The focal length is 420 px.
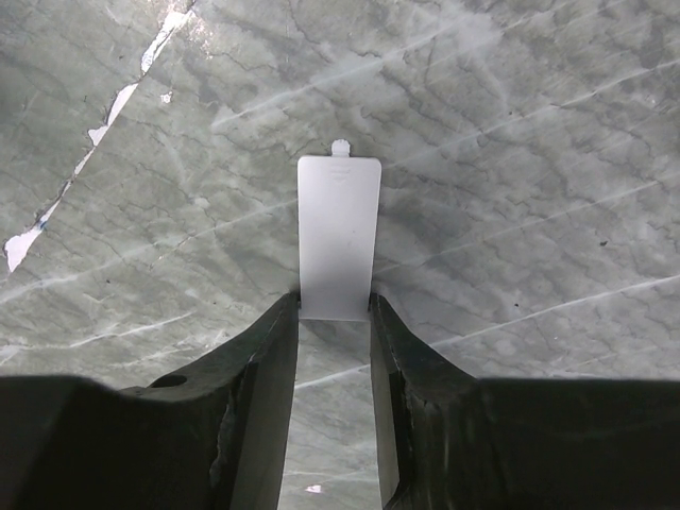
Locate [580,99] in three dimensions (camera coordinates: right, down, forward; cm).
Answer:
(6.3, -4.1, 11.2)

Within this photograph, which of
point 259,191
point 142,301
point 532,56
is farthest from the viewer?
point 142,301

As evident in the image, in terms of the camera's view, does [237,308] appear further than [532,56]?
Yes

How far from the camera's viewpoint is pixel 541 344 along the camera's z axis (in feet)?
0.533

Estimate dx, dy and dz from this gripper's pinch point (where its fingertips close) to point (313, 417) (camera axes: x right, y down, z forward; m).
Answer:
(-0.010, 0.056, 0.040)

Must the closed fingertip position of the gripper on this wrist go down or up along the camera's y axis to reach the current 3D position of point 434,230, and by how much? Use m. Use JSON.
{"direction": "up", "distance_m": 0.026}

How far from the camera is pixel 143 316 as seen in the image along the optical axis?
156 mm

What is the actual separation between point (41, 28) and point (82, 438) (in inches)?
4.49

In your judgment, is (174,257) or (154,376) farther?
(154,376)

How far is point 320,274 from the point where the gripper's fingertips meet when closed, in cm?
1.4

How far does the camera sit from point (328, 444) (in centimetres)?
20.1

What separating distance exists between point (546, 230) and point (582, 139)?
0.030 metres

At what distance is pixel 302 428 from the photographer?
0.194 meters

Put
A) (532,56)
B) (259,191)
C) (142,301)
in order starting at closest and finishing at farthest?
(532,56) → (259,191) → (142,301)

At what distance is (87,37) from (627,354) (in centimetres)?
21.0

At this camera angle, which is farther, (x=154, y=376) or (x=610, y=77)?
(x=154, y=376)

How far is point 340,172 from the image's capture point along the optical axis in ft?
0.403

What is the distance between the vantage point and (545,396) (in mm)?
34

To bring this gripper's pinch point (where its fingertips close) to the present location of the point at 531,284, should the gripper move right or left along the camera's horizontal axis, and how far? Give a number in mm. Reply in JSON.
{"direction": "right", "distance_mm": 70}

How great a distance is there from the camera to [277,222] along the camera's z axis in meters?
0.134

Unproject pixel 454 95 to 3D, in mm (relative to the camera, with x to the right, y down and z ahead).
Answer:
(28, -42, 111)

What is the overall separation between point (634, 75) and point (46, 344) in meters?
0.220

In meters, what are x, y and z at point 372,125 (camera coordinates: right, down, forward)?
(0.007, -0.035, 0.116)

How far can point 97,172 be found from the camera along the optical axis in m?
0.125

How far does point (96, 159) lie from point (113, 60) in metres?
0.030

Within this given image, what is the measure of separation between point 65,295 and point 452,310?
0.465 feet

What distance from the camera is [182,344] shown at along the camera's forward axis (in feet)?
0.539
